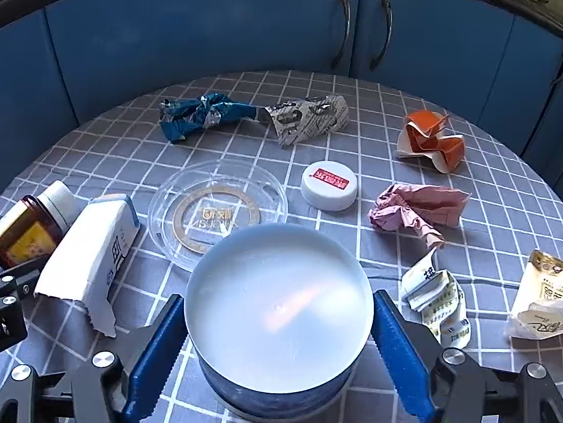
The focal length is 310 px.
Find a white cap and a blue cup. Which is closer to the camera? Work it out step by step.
White cap: at (329, 186), depth ≈ 20.4 cm
Blue cup: at (279, 317), depth ≈ 10.9 cm
Depths: 10.9 < 20.4
Answer: blue cup
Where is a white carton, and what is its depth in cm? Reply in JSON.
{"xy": [92, 256], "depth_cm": 13.9}
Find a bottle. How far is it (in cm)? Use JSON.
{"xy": [26, 236], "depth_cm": 13.6}
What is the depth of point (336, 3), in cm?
31.2
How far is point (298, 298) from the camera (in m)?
0.114
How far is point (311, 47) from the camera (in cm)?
35.1
